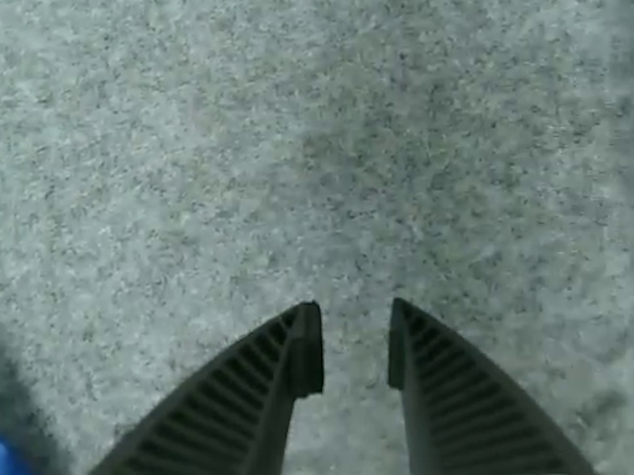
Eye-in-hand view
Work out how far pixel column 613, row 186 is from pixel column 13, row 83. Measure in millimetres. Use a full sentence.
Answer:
Between pixel column 613, row 186 and pixel column 13, row 83, the distance is 214 millimetres.
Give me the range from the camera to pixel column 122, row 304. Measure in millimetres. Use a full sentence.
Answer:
The estimated depth of pixel column 122, row 304 from the camera is 211 millimetres.
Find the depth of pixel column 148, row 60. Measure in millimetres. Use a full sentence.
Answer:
The depth of pixel column 148, row 60 is 216 millimetres.
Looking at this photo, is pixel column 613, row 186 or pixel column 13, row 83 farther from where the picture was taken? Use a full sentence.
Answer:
Of pixel column 613, row 186 and pixel column 13, row 83, the more remote from the camera is pixel column 13, row 83.
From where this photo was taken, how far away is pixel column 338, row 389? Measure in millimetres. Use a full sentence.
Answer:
The z-distance from the camera to pixel column 338, row 389 is 199 millimetres.
